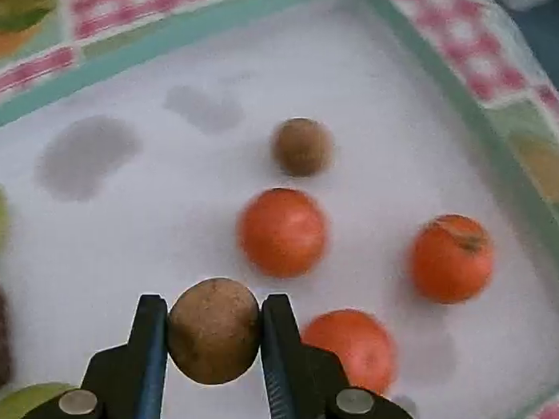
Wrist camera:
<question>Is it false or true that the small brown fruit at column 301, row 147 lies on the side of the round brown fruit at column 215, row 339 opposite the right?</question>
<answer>false</answer>
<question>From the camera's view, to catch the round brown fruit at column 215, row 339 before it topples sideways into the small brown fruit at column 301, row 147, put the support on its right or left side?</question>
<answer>right</answer>
